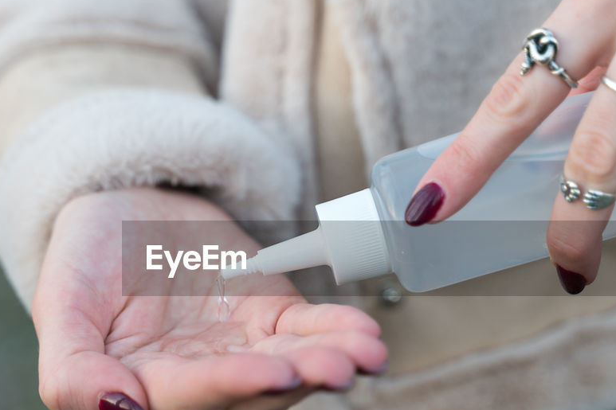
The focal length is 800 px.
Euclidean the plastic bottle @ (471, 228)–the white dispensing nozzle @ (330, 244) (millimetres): 44
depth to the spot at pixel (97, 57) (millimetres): 295
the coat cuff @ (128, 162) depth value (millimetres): 251
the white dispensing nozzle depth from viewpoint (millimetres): 228
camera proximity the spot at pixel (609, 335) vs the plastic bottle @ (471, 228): plastic bottle @ (471, 228)
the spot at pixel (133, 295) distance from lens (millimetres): 240
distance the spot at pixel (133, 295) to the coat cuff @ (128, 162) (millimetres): 43
